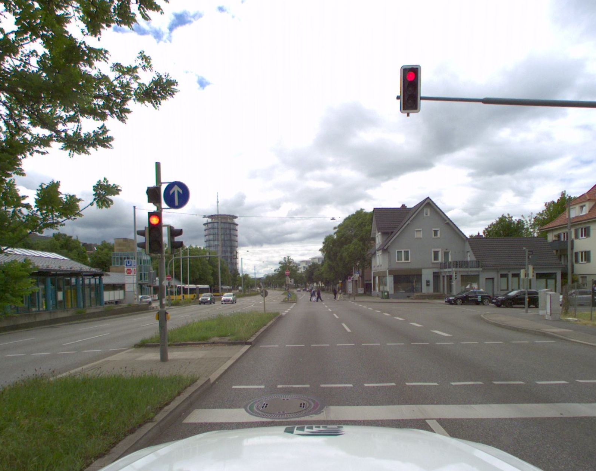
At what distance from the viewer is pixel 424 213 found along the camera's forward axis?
144ft

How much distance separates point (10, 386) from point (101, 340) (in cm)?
761

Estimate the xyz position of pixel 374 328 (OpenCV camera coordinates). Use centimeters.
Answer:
(294, 351, 1340)

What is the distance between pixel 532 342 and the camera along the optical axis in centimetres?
950

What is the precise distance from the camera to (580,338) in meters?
9.65

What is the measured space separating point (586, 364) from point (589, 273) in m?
44.6

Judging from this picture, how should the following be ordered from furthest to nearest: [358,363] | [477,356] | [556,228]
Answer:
[556,228] → [477,356] → [358,363]

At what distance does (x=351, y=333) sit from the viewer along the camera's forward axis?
470 inches

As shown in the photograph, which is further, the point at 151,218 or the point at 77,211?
the point at 151,218

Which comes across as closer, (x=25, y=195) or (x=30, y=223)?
(x=30, y=223)

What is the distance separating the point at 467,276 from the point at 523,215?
2246cm

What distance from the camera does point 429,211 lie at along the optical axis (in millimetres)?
43949

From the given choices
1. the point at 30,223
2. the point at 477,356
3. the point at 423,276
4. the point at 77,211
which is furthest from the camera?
the point at 423,276

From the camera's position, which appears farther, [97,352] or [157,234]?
[97,352]

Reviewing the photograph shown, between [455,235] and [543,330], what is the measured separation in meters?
34.4

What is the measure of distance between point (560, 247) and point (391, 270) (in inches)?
827

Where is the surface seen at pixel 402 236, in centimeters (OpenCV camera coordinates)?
(1271, 21, 4366)

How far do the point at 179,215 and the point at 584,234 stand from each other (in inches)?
1982

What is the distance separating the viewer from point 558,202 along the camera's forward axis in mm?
53818

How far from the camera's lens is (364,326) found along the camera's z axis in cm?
1423

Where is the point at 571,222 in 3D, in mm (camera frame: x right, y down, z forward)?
(29522, -1239, 38729)

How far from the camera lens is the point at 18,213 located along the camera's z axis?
4.12 metres

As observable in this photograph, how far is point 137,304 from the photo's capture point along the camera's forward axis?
33.9 m
